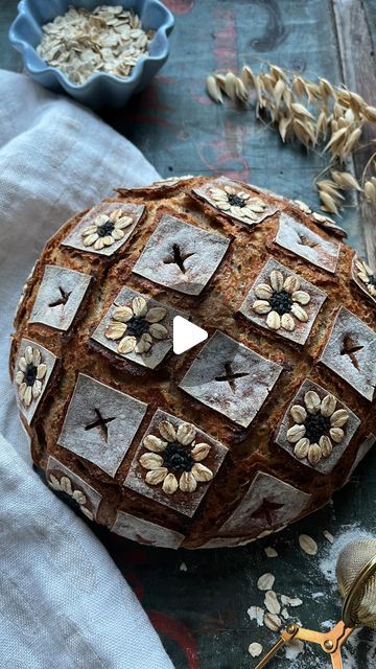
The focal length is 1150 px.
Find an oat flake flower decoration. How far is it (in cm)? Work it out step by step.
Position in the image: (175, 459)
Endpoints: (158, 425), (193, 491)
Size in pixels = √((193 - 158)² + (491 - 425)²) = 75 px
Real size ≈ 4.1 cm
Depth = focal length × real size / size in pixels = 1150 × 4.1 / 75 = 62.9 cm
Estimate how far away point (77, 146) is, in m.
0.81
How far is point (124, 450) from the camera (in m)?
0.64
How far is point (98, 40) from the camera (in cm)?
85.0
